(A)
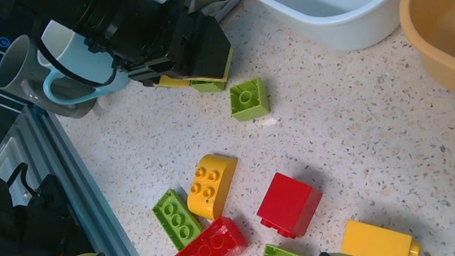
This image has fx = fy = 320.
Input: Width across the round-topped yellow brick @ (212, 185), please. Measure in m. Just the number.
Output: 0.036
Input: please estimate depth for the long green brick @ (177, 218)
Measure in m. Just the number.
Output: 0.323
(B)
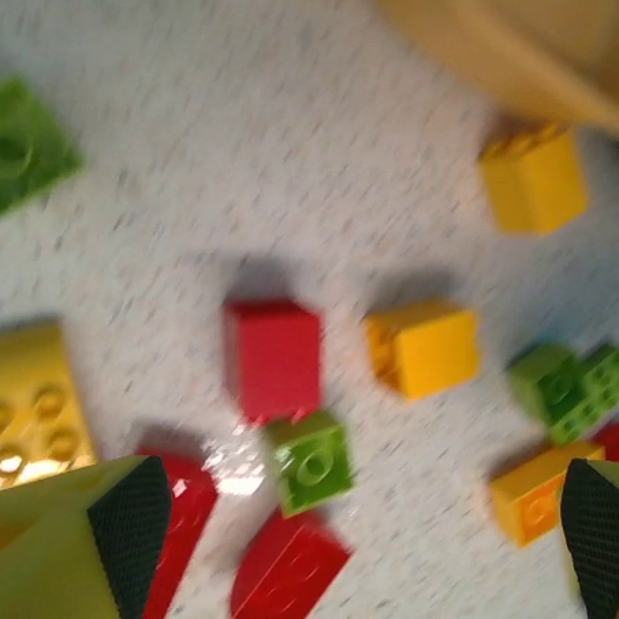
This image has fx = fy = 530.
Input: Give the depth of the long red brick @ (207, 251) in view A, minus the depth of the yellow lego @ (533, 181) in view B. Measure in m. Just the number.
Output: 0.048
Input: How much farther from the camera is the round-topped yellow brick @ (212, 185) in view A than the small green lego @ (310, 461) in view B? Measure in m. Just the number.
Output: 0.080
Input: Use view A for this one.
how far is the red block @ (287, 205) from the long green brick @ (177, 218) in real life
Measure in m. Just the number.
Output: 0.125
